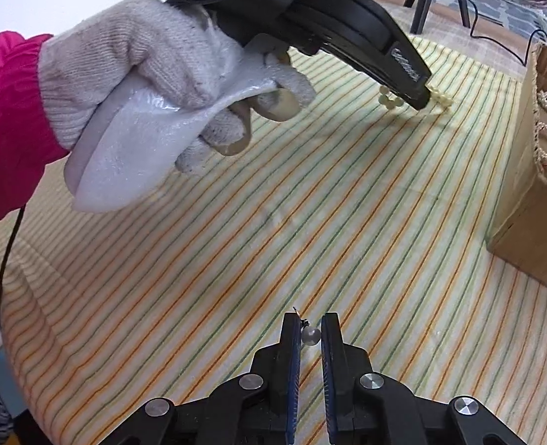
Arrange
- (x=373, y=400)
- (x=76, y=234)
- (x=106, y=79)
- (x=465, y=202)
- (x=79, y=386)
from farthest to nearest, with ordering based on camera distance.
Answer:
(x=76, y=234), (x=465, y=202), (x=79, y=386), (x=106, y=79), (x=373, y=400)

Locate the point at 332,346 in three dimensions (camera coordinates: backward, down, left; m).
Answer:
(-0.092, 0.040, -0.018)

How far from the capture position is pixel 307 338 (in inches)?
4.99

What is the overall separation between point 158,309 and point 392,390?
0.411ft

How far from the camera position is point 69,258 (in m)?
0.18

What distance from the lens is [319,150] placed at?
0.20 meters

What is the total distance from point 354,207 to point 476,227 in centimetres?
7.5

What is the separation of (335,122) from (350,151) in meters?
0.03

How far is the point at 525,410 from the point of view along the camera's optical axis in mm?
90

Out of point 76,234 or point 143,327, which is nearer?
point 143,327

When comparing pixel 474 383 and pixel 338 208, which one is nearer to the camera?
pixel 474 383

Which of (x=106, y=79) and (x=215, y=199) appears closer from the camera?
(x=106, y=79)

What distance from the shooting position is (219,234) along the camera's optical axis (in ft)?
0.56

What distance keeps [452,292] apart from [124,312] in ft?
0.58

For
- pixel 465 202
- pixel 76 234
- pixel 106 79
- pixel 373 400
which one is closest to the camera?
pixel 373 400

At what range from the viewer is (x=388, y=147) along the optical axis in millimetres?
190

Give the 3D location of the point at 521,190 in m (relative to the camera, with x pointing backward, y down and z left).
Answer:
(-0.110, -0.018, -0.116)

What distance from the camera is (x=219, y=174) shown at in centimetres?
19.6

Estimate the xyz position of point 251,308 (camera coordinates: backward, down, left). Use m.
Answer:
(-0.146, 0.042, 0.011)

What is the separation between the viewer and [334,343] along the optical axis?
0.09 metres

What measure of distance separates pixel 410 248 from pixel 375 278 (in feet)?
0.09

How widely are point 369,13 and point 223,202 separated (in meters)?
0.13

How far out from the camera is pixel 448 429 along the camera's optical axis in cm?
5.5
